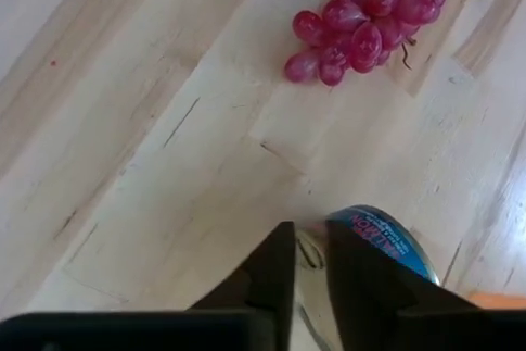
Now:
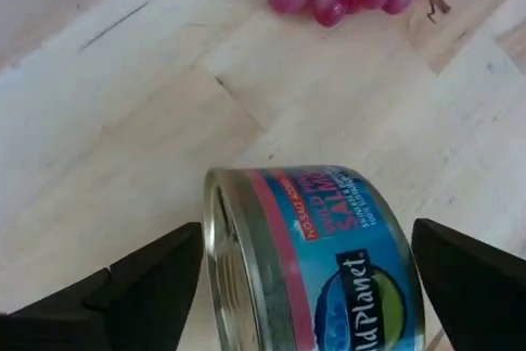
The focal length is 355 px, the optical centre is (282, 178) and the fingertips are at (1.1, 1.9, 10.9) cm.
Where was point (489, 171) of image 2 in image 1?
[461, 159]
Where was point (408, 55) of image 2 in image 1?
[391, 88]
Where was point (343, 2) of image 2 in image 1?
[342, 69]
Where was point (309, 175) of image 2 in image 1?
[360, 225]
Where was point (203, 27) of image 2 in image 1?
[243, 107]
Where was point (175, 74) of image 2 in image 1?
[232, 147]
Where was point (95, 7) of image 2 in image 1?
[164, 112]
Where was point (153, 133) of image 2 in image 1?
[228, 195]
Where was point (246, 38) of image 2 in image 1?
[274, 107]
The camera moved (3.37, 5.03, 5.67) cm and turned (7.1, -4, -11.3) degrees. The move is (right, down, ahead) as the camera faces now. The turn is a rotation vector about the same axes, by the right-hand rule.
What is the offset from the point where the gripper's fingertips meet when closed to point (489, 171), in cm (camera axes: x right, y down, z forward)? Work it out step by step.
In image 1: (461, 159)
Lens distortion: small
Corrected for the turn = (461, 159) rotated by (-7.1, 4, 11.3) degrees = (490, 243)
Disparity in y = 243 − 171 = 72 px
Pixels from centre = 243 − 178 = 65 px
Depth = (focal length × move down − pixels from centre × move ahead) / disparity = (355 × 5.03 − 65 × 5.67) / 72 = (1785.65 − 368.55) / 72 = 1417.1 / 72 = 19.7 cm
Right of the camera = (x − centre x) × depth / focal length = (489 − 282) × 19.7 / 355 = 11.5 cm
Down from the camera = (y − centre y) × depth / focal length = (171 − 178) × 19.7 / 355 = -0.4 cm
From the fingertips = (right, down, depth) − fingertips = (11.5, -0.4, 19.7) − (1.1, 1.9, 10.9) = (10.4, -2.3, 8.8) cm
Between the fingers? no
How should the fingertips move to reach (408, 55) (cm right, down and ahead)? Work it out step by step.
In image 1: (391, 88)
Lens distortion: small
Corrected for the turn = (391, 88) rotated by (-7.1, 4, 11.3) degrees = (428, 157)
Disparity in y = 157 − 55 = 102 px
Pixels from centre = 157 − 178 = -21 px
Depth = (focal length × move down − pixels from centre × move ahead) / disparity = (355 × 5.03 − (-21) × 5.67) / 102 = (1785.65 − (-119.07)) / 102 = 1904.72 / 102 = 18.7 cm
Right of the camera = (x − centre x) × depth / focal length = (408 − 282) × 18.7 / 355 = 6.6 cm
Down from the camera = (y − centre y) × depth / focal length = (55 − 178) × 18.7 / 355 = -6.5 cm
From the fingertips = (right, down, depth) − fingertips = (6.6, -6.5, 18.7) − (1.1, 1.9, 10.9) = (5.5, -8.4, 7.8) cm
Between the fingers? no
